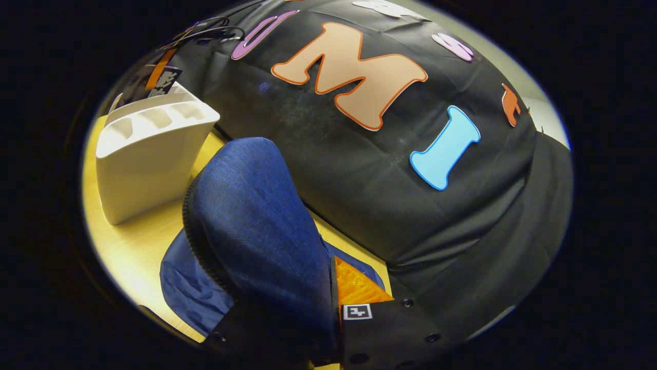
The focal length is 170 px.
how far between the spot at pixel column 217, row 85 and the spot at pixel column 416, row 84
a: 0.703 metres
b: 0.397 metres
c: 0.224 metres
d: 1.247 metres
a
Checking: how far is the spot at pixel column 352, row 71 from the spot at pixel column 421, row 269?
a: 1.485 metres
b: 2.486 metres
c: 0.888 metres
c
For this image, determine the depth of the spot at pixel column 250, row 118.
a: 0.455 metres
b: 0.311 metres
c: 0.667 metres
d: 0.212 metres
a
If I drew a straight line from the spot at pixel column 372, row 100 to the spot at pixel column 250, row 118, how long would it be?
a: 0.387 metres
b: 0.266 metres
a
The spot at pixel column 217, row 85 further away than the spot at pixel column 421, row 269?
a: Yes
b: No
b
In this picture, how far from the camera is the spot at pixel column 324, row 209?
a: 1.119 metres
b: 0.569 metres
b
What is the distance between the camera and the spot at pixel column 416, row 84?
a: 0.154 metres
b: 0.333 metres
b
